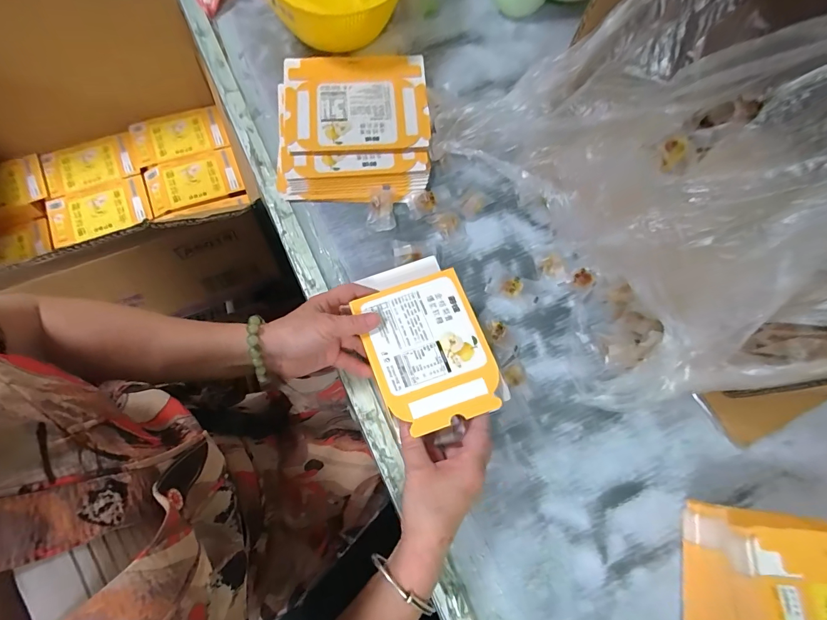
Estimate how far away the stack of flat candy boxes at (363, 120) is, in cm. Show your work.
Edge pixels: (278, 129), (432, 129)
True size ≈ 18.5 cm
Size in the image = 432 - 278 = 154 px
Focal length ≈ 390 px
Depth = focal length × true size / size in the image = 390 × 18.5 / 154 = 46.9 cm
